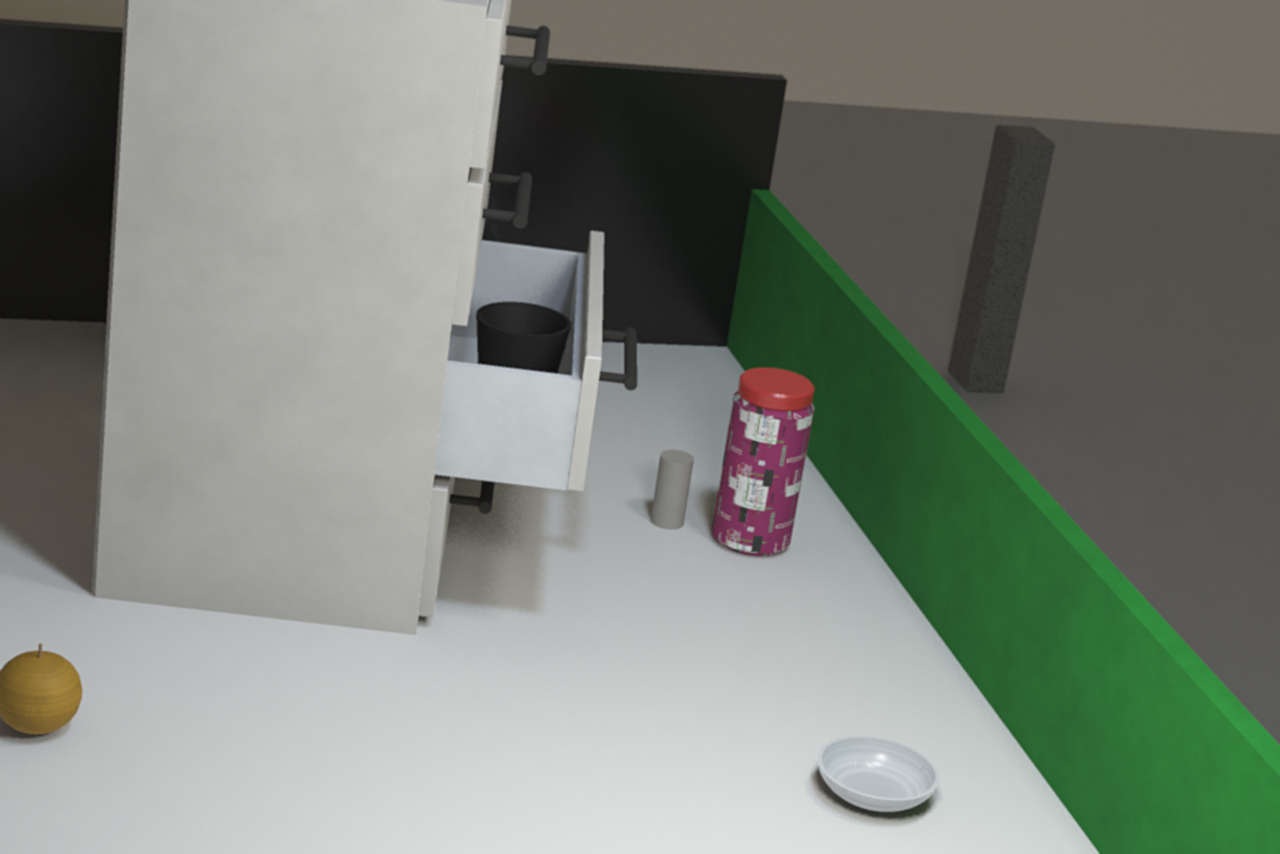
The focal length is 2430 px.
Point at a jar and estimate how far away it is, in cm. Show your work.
Position in the image: (763, 461)
Edge pixels: (748, 554), (779, 369)
Apparent size = √((779 - 748)² + (554 - 369)²) = 188 px
Real size ≈ 16.3 cm
Depth = focal length × real size / apparent size = 2430 × 16.3 / 188 = 210.7 cm
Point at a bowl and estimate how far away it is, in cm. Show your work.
Position in the image: (877, 773)
Edge pixels: (817, 759), (935, 788)
Apparent size = √((935 - 817)² + (788 - 759)²) = 122 px
Real size ≈ 8.8 cm
Depth = focal length × real size / apparent size = 2430 × 8.8 / 122 = 175.3 cm
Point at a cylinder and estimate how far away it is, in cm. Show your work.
Position in the image: (672, 489)
Edge pixels: (666, 528), (678, 450)
Apparent size = √((678 - 666)² + (528 - 450)²) = 79 px
Real size ≈ 7.0 cm
Depth = focal length × real size / apparent size = 2430 × 7.0 / 79 = 215.3 cm
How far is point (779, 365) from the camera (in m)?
2.44
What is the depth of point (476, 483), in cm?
219.2
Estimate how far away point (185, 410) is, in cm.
183.5
